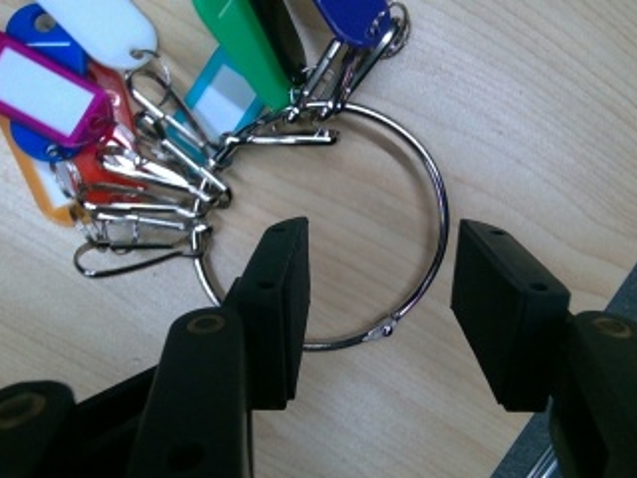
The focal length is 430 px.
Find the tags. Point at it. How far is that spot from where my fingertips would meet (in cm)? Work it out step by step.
Where the fingertips would meet: pixel (381, 264), depth ≈ 11.2 cm
Tags: pixel (24, 84), depth ≈ 12.5 cm
Forward = object depth - fingertip depth = 12.5 - 11.2 = 1.3 cm
Right of the fingertips ≈ -10.2 cm
Down from the fingertips ≈ -5.1 cm
Total distance = √(forward² + right² + down²) = √(1.3² + (-10.2)² + (-5.1)²) = 11.5 cm
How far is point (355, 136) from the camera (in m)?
0.151
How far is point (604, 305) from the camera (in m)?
0.170
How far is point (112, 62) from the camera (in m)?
0.130
